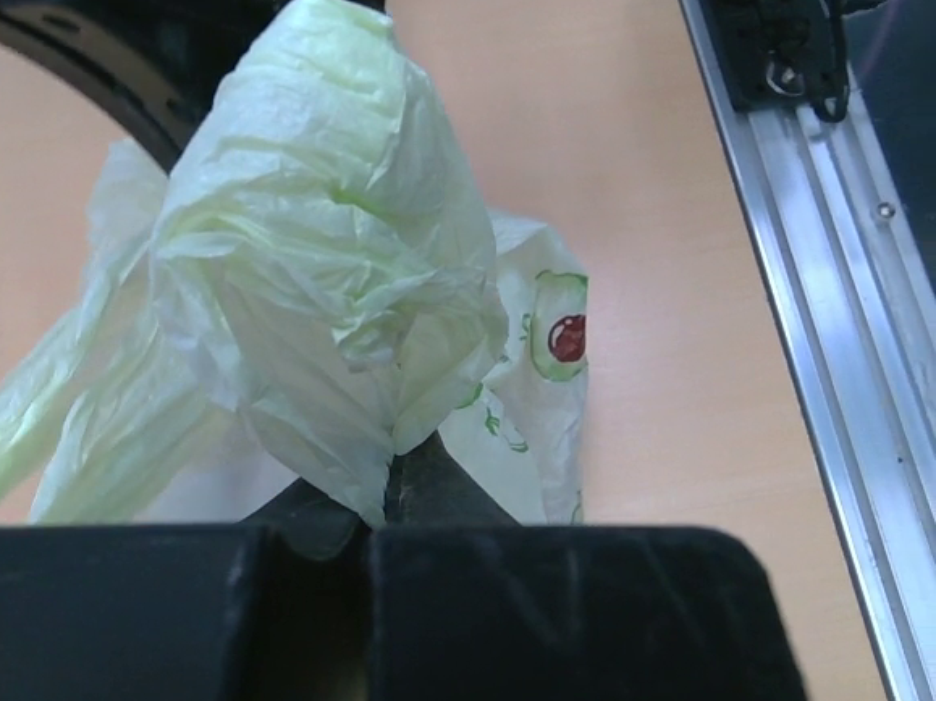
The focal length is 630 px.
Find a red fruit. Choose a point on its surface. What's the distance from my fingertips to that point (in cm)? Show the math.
Where the fingertips would meet: pixel (398, 409), depth ~ 14.9 cm
Red fruit: pixel (568, 331), depth ~ 28.7 cm
Forward = object depth - fingertip depth = 28.7 - 14.9 = 13.8 cm
Right of the fingertips ~ 7.2 cm
Down from the fingertips ~ -2.0 cm
Straight-line distance = sqrt(forward**2 + right**2 + down**2) = sqrt(13.8**2 + 7.2**2 + (-2.0)**2) = 15.7 cm
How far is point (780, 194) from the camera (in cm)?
38.7
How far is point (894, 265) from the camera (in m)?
0.372
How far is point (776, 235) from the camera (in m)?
0.380
